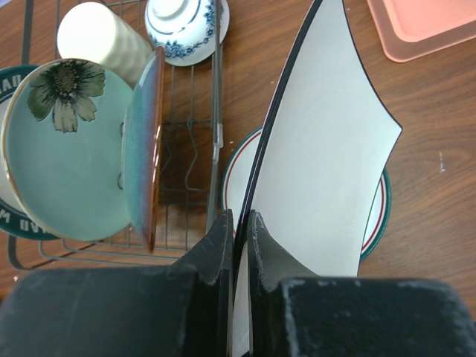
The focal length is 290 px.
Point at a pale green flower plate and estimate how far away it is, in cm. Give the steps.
Position in the image: (62, 137)
Opposite edges: (64, 237), (67, 58)
Size in the image = sqrt((67 - 64)^2 + (237 - 58)^2) = 179 px
True size: about 17.8 cm
Depth = focal length * true size / size in the image = 290 * 17.8 / 179 = 28.8 cm
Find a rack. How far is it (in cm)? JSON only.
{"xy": [187, 202], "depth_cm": 40.8}
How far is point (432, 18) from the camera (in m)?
0.336
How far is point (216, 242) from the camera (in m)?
0.102
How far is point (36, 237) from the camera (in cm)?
31.6
